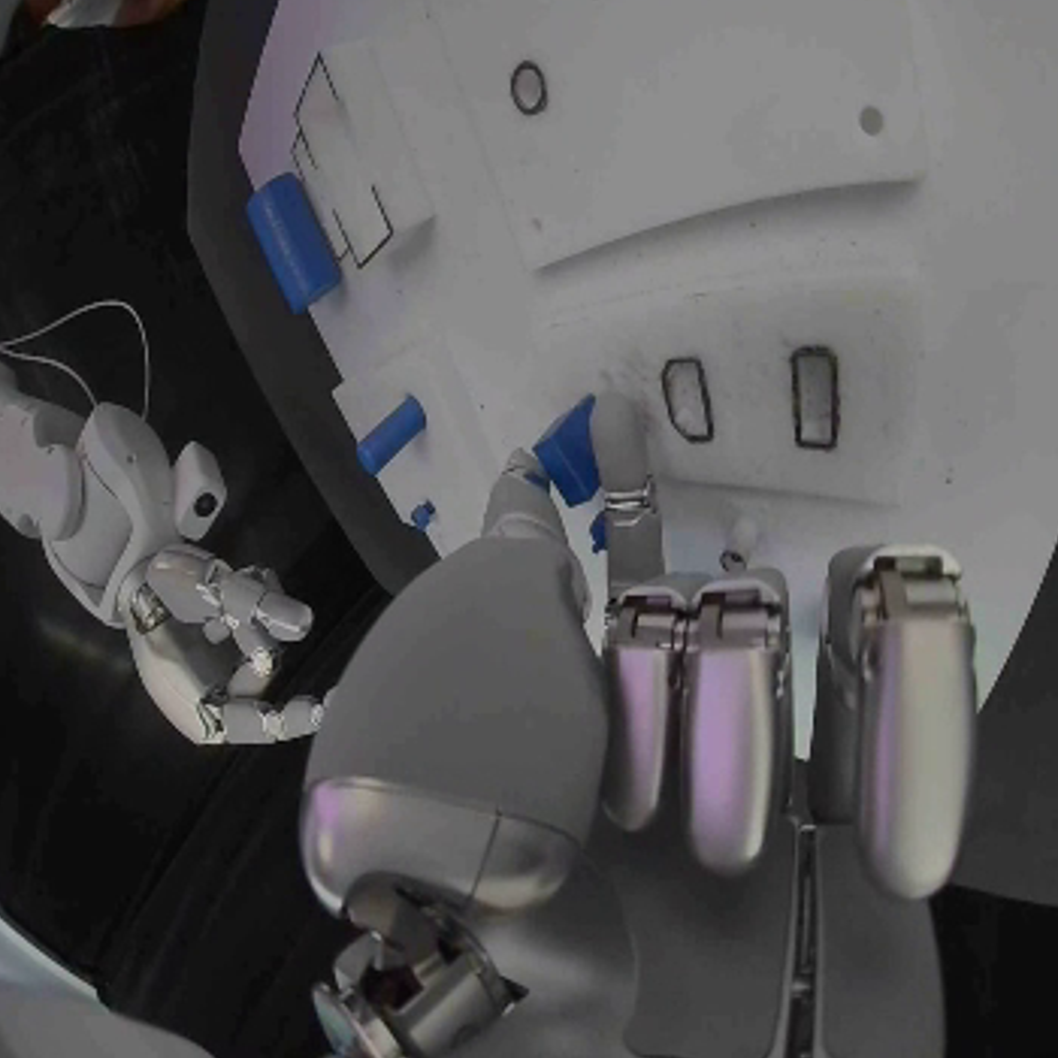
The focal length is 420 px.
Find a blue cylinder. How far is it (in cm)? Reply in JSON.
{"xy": [406, 424], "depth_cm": 18.6}
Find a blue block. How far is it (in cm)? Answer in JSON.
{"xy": [279, 213], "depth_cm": 14.8}
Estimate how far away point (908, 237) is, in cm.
6.2
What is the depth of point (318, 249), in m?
0.168
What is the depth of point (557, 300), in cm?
12.8
